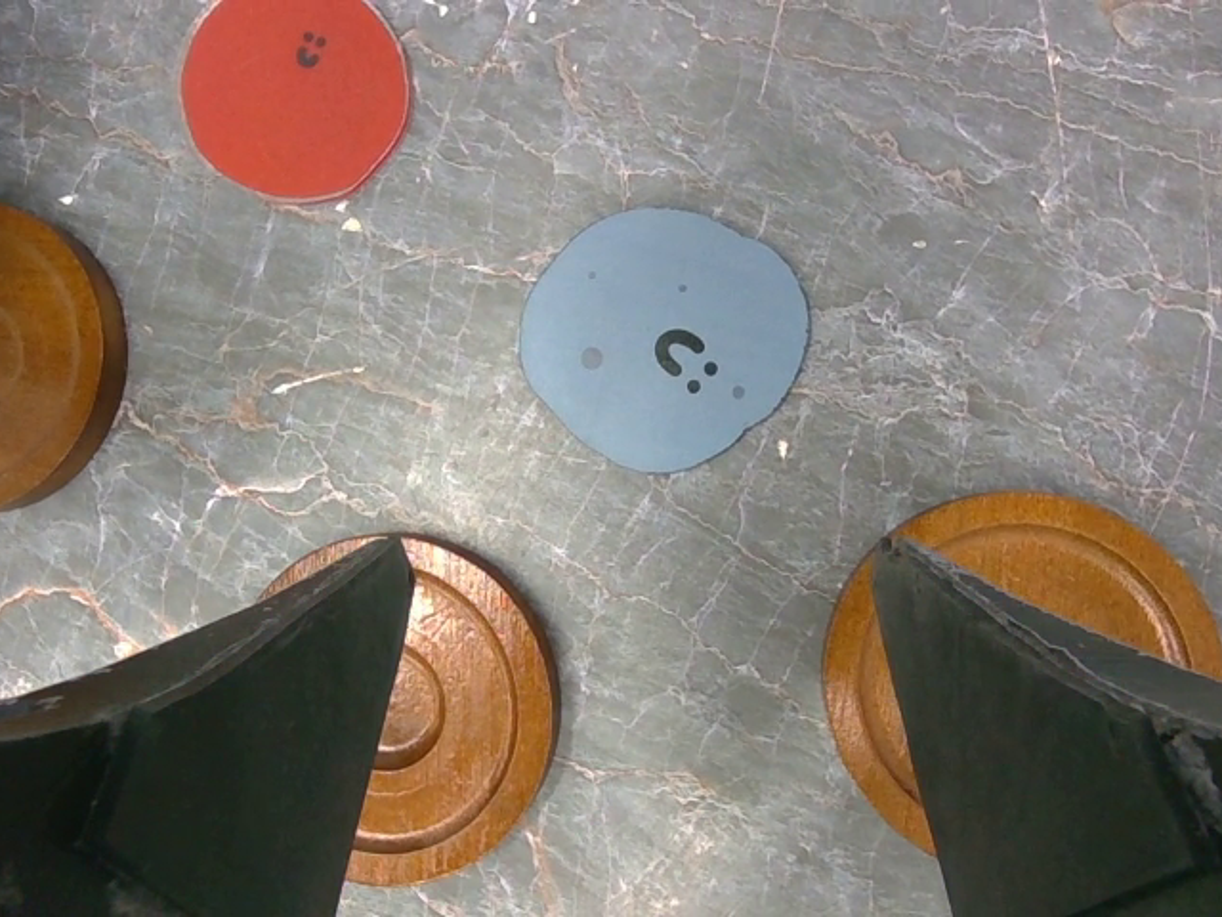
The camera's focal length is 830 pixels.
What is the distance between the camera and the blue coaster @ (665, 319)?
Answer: 26.0 centimeters, roughly.
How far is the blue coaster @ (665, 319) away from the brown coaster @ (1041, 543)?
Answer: Looks like 12.9 centimeters.
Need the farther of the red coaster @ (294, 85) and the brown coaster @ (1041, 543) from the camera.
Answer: The red coaster, it's more distant.
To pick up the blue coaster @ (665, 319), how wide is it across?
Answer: Probably around 8.3 centimeters.
